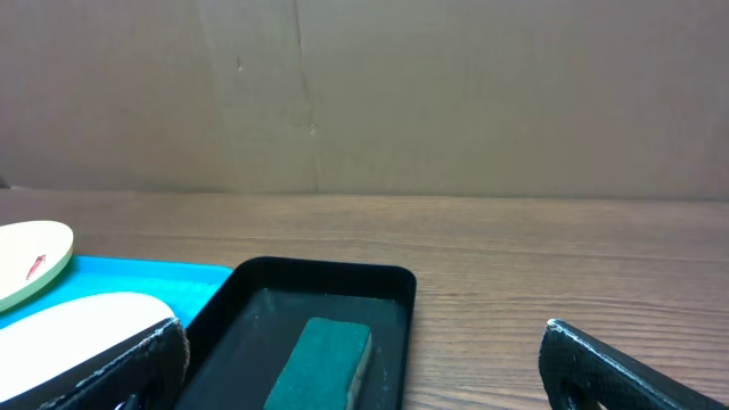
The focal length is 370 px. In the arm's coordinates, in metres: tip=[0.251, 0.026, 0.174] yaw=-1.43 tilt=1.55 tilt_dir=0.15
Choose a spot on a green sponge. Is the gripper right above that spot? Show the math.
Green sponge: at (320, 377)
Spot straight below the gripper: below the image
Error right in the image ~ -0.038 m
Error up in the image ~ 0.116 m
Image right, in the arm's axes = (cos(yaw), sin(yaw)) = (cos(-1.43), sin(-1.43)) = (0.140, -0.990)
Image up, in the arm's axes = (-sin(yaw), cos(yaw)) = (0.990, 0.140)
Move = error right * image right + error up * image up = -0.038 * (0.140, -0.990) + 0.116 * (0.990, 0.140) = (0.110, 0.054) m
Goal = tip + move = (0.251, 0.026) + (0.110, 0.054) = (0.361, 0.080) m
Length of the move = sqrt(0.110**2 + 0.054**2) = 0.123 m
Lined up (within 0.02 m)? 0.123 >= 0.02, so no
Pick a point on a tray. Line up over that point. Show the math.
Tray: at (279, 290)
Spot straight below the gripper: below the image
Error right in the image ~ -0.100 m
Error up in the image ~ 0.250 m
Image right, in the arm's axes = (cos(yaw), sin(yaw)) = (cos(-1.43), sin(-1.43)) = (0.140, -0.990)
Image up, in the arm's axes = (-sin(yaw), cos(yaw)) = (0.990, 0.140)
Move = error right * image right + error up * image up = -0.100 * (0.140, -0.990) + 0.250 * (0.990, 0.140) = (0.233, 0.134) m
Goal = tip + move = (0.251, 0.026) + (0.233, 0.134) = (0.484, 0.160) m
Length of the move = sqrt(0.233**2 + 0.134**2) = 0.269 m
Lined up to begin with (within 0.02 m)? 0.269 >= 0.02, so no
